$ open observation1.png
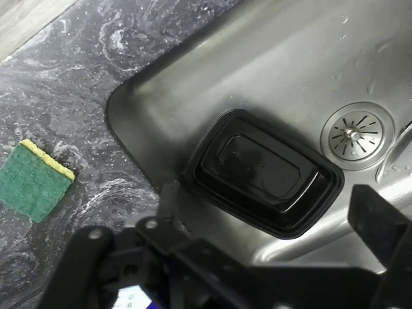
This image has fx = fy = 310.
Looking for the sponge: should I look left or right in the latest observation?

Left

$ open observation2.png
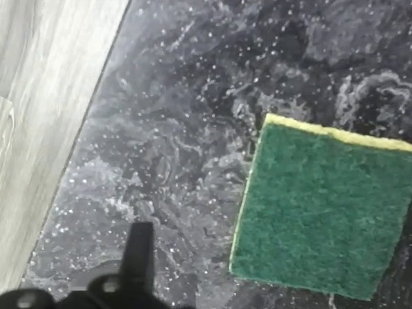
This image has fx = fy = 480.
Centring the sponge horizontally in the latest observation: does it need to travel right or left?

Left

